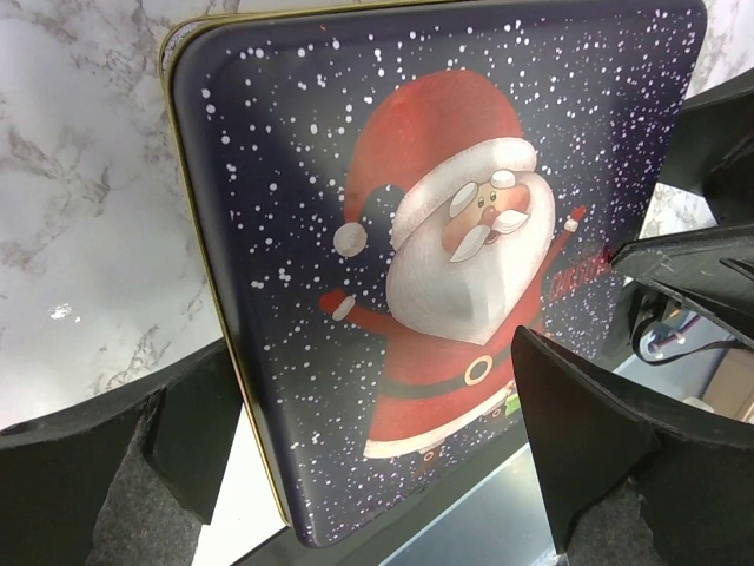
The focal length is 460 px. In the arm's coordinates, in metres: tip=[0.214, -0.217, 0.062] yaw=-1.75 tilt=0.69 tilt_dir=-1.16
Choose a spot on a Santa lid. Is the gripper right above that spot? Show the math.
Santa lid: pixel (445, 130)
Where the gripper would land: (378, 342)
Error right in the image ≈ 0.013 m
Error up in the image ≈ 0.066 m
Image right, in the arm's axes = (cos(yaw), sin(yaw)) = (cos(-1.75), sin(-1.75)) = (-0.178, -0.984)
Image up, in the arm's axes = (-sin(yaw), cos(yaw)) = (0.984, -0.178)
Move = error right × image right + error up × image up = 0.013 × (-0.178, -0.984) + 0.066 × (0.984, -0.178) = (0.063, -0.025) m
Goal = tip + move = (0.214, -0.217) + (0.063, -0.025) = (0.277, -0.242) m
Distance to move = √(0.063² + (-0.025)²) = 0.068 m
Lined up (within 0.02 m)? 0.068 ≥ 0.02, so no
